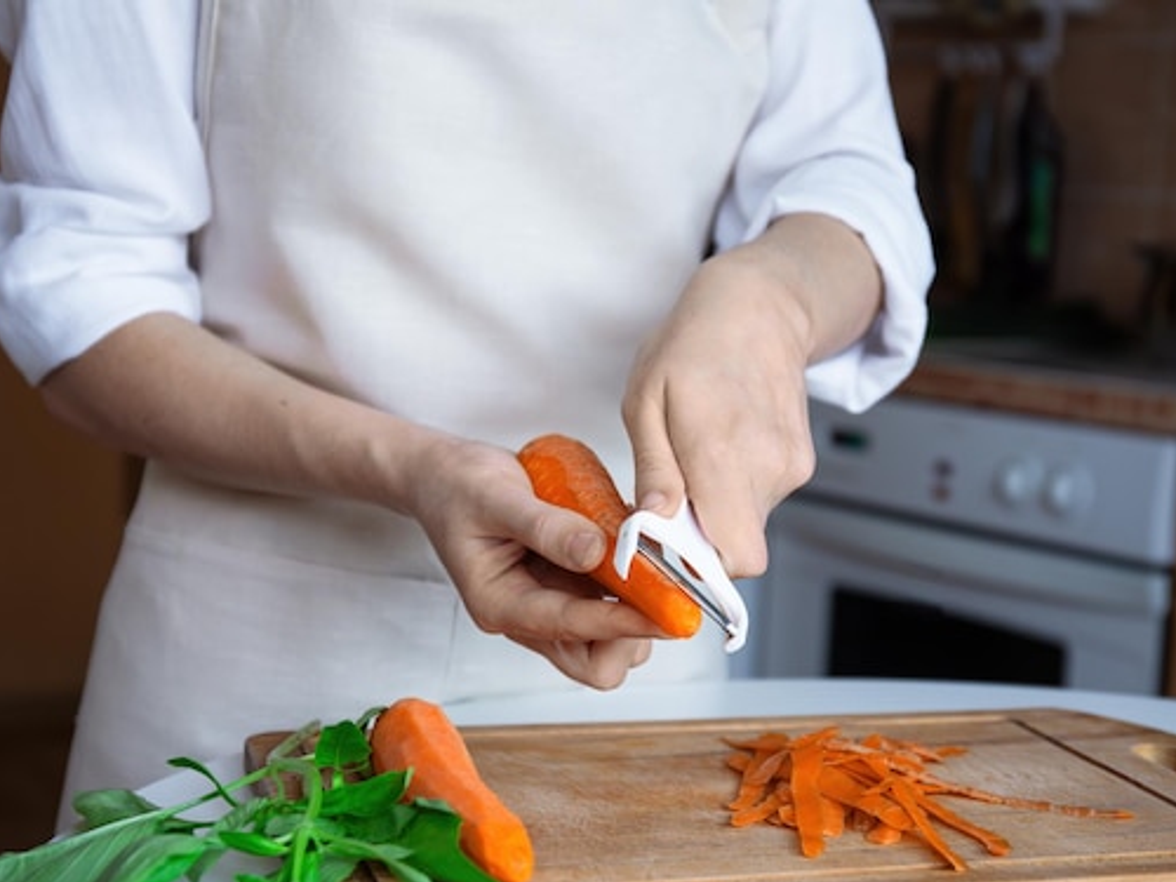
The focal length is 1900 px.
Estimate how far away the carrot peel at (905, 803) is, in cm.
85.6
